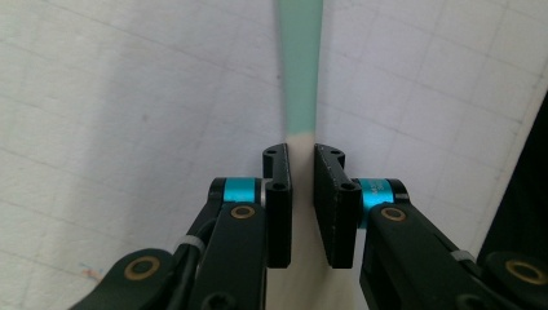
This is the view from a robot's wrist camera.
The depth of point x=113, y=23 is 0.106m.
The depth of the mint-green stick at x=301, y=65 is 0.099m.
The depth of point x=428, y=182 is 0.114m.
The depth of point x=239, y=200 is 0.078m.
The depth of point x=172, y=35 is 0.107m.
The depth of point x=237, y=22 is 0.107m.
